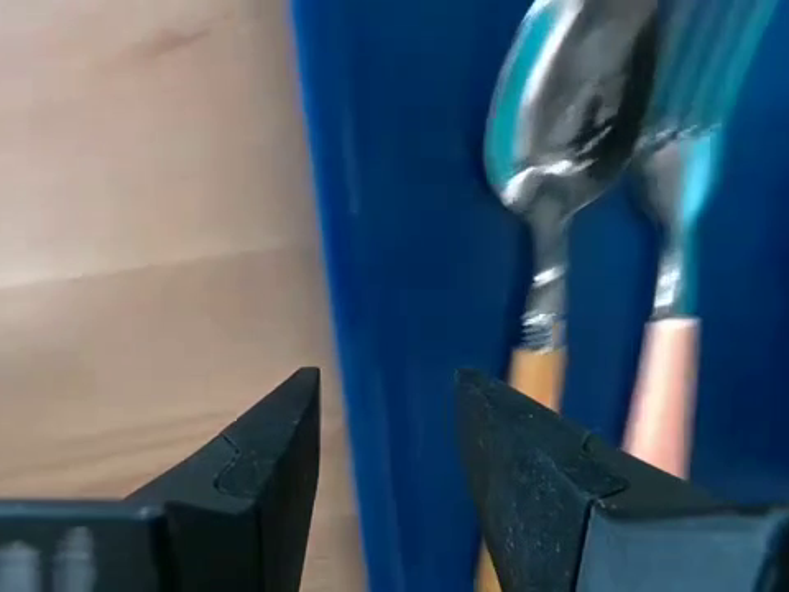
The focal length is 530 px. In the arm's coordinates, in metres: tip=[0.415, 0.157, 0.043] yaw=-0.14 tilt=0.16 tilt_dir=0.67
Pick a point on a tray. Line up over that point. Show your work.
Tray: pixel (390, 247)
Going straight down, the gripper lands at: (363, 328)
Offset right in the image ≈ 0.008 m
Offset up in the image ≈ 0.024 m
Image right, in the arm's axes = (cos(yaw), sin(yaw)) = (cos(-0.14), sin(-0.14)) = (0.990, -0.140)
Image up, in the arm's axes = (-sin(yaw), cos(yaw)) = (0.140, 0.990)
Move = offset right × image right + offset up × image up = 0.008 × (0.990, -0.140) + 0.024 × (0.140, 0.990) = (0.011, 0.023) m
New position = tip + move = (0.415, 0.157) + (0.011, 0.023) = (0.426, 0.180) m
Distance to move = √(0.011² + 0.023²) = 0.025 m
Lined up before moving (within 0.02 m)? 0.025 ≥ 0.02, so no
